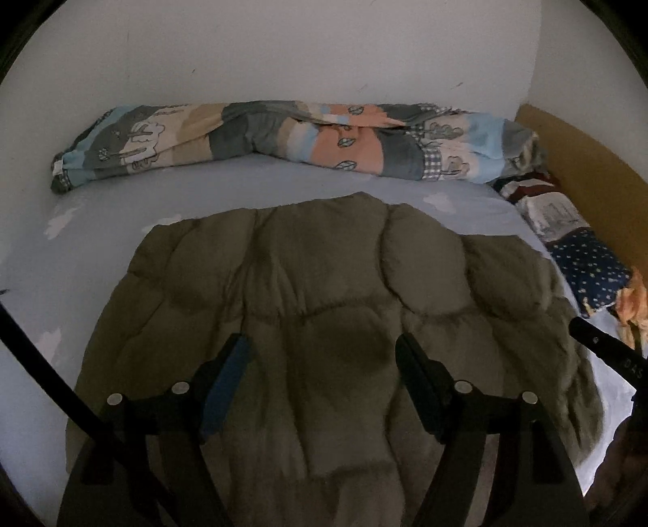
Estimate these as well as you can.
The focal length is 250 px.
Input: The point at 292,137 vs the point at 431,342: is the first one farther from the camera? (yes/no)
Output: yes
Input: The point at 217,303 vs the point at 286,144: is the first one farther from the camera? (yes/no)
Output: no
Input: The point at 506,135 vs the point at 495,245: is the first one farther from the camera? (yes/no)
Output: yes
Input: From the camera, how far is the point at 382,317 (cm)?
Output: 14.8 centimetres.
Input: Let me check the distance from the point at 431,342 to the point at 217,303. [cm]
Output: roughly 14.0 centimetres
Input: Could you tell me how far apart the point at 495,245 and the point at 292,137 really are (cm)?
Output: 50.0 centimetres
